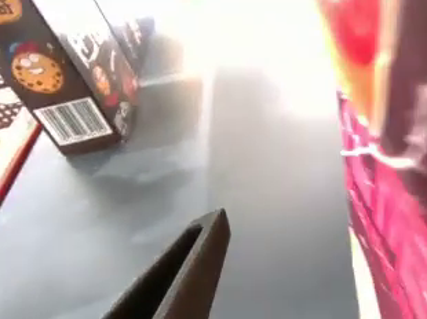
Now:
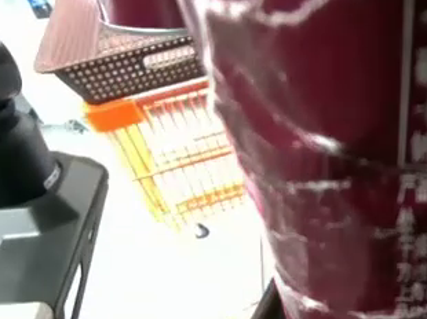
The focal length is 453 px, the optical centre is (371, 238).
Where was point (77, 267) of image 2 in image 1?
out of view
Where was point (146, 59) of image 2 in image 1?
out of view
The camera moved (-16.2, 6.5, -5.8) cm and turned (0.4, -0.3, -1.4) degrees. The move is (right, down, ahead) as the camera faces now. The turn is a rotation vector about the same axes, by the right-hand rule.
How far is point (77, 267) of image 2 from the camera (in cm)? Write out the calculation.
Same point in image 1: out of view, so can't triangulate
Depth ≈ 43.3 cm
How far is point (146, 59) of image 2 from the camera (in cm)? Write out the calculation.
Same point in image 1: out of view, so can't triangulate
Depth ≈ 66.7 cm
